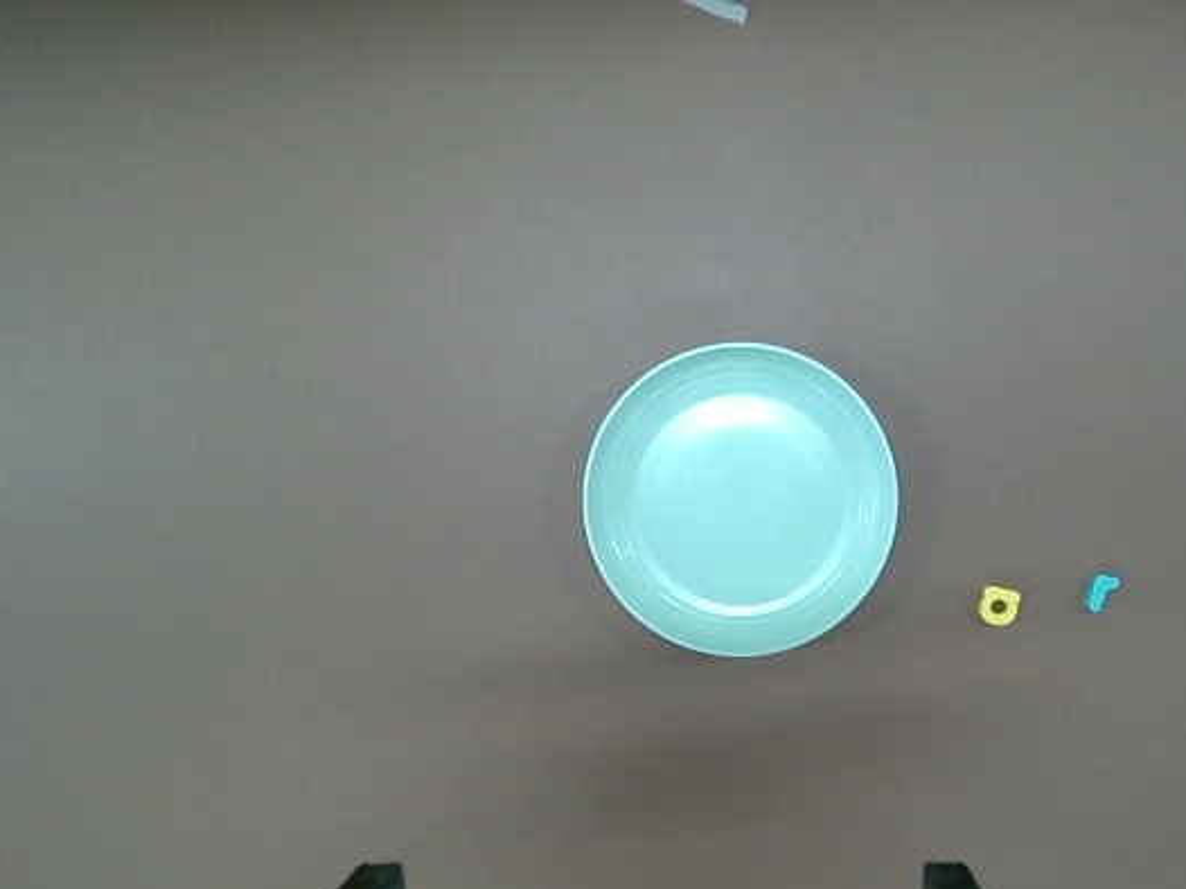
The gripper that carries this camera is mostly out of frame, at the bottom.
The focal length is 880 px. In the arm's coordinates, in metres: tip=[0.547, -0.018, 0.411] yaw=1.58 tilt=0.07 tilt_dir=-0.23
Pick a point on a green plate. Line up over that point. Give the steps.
Green plate: pixel (742, 490)
Where the gripper would land: (715, 552)
Offset right in the image ~ 0.018 m
Offset up in the image ~ 0.039 m
Image right, in the arm's axes = (cos(yaw), sin(yaw)) = (cos(1.58), sin(1.58)) = (-0.009, 1.000)
Image up, in the arm's axes = (-sin(yaw), cos(yaw)) = (-1.000, -0.009)
Move = offset right * image right + offset up * image up = 0.018 * (-0.009, 1.000) + 0.039 * (-1.000, -0.009) = (-0.039, 0.018) m
New position = tip + move = (0.547, -0.018) + (-0.039, 0.018) = (0.508, 0.000) m
Length of the move = sqrt((-0.039)**2 + 0.018**2) = 0.043 m
Lined up to begin with (within 0.02 m)? 0.043 >= 0.02, so no
